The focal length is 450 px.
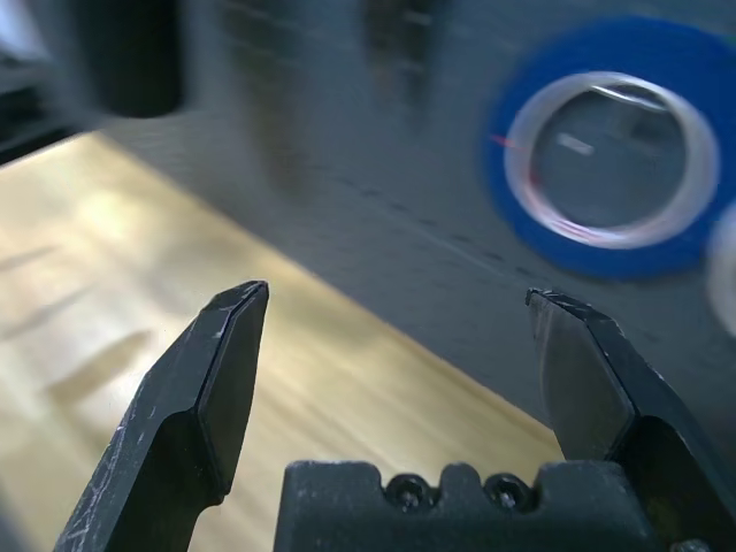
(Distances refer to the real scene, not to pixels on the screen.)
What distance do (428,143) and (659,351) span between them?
172 millimetres

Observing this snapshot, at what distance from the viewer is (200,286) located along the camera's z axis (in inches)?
18.25

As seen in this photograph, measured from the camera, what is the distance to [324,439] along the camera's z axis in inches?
13.86

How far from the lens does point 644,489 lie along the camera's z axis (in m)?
0.079

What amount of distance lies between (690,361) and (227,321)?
243 mm

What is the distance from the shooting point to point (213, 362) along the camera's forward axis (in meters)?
0.090

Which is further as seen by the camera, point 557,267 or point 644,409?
point 557,267

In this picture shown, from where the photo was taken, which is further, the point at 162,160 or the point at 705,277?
the point at 162,160

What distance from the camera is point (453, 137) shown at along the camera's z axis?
10.11 inches

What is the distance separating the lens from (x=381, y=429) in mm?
358

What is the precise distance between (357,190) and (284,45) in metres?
0.110

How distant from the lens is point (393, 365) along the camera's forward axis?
1.304 ft

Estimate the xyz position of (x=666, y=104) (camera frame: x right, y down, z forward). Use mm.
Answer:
(119, -68, 176)

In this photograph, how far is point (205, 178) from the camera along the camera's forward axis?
506 millimetres

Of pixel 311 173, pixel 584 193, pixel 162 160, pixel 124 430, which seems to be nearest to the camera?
pixel 124 430

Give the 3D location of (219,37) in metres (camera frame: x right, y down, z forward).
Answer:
(-0.110, -0.186, 0.347)

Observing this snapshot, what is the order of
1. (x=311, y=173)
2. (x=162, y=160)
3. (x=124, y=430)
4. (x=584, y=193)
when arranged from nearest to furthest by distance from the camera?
(x=124, y=430) → (x=584, y=193) → (x=311, y=173) → (x=162, y=160)

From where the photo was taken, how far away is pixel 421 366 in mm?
395

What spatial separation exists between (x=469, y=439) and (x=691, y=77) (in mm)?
272

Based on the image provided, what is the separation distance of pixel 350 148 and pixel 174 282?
254mm

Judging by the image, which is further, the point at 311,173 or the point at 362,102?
the point at 311,173

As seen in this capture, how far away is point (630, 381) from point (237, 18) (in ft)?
1.134

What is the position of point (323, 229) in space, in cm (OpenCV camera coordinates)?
(-3.4, -4.3, 40.4)
